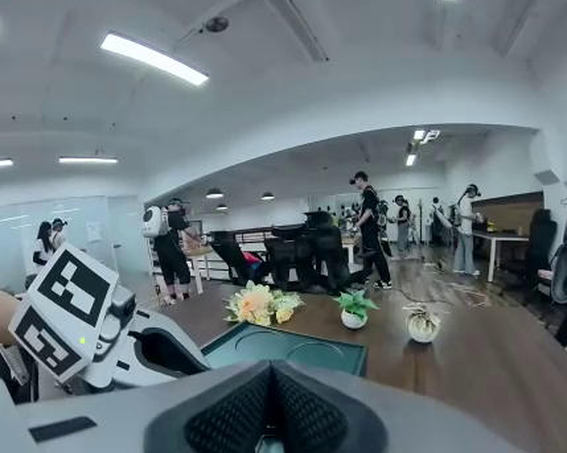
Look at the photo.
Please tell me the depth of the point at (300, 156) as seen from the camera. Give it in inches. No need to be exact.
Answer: Close to 187 in.
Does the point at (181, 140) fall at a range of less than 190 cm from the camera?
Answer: no
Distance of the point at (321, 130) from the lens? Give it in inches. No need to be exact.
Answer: It's roughly 105 in from the lens.
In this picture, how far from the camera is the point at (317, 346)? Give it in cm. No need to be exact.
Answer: I'd say 28 cm.
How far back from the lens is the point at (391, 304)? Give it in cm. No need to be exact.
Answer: Somewhere near 54 cm.
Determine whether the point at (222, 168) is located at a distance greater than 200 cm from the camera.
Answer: yes
